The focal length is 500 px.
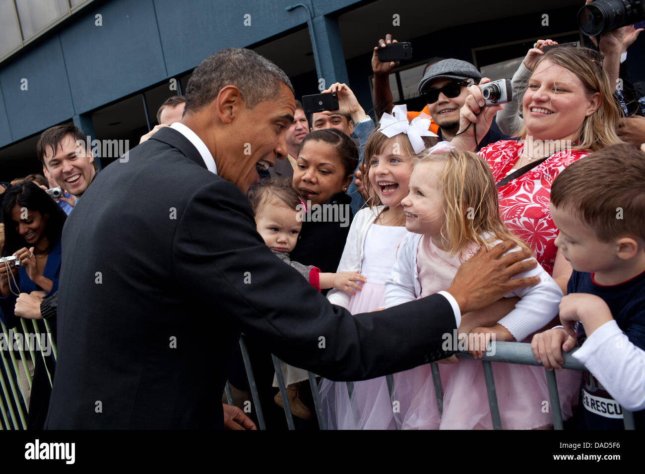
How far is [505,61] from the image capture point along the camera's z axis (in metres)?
9.04

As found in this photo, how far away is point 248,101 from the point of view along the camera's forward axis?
165 cm

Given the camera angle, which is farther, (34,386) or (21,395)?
(21,395)

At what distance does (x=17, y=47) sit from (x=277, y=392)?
42.4 feet

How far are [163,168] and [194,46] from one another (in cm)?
769

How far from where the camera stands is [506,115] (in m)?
2.92

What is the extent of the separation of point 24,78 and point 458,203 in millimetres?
13525

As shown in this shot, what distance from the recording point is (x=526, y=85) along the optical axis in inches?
107

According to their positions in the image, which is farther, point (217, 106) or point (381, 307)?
point (381, 307)

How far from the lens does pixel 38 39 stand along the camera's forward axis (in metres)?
11.3

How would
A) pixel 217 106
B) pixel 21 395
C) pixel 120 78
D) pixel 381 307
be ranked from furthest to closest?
pixel 120 78 → pixel 21 395 → pixel 381 307 → pixel 217 106

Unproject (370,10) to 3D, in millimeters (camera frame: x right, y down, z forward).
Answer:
(705, -3300, 7227)

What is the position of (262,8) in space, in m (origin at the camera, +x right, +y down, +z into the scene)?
(-0.87, -3.32, 7.21)

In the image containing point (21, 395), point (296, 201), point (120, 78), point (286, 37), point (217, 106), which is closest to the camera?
point (217, 106)

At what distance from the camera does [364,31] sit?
8.34 meters

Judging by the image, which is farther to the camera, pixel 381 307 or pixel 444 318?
pixel 381 307

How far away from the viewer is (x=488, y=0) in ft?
25.2

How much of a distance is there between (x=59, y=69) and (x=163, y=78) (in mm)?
3786

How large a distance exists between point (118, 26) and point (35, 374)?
838 centimetres

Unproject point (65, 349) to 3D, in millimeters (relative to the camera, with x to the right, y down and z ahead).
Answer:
(-738, 322, 1422)

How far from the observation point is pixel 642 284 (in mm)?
1348

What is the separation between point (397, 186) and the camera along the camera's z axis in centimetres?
241

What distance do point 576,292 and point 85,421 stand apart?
1500 millimetres
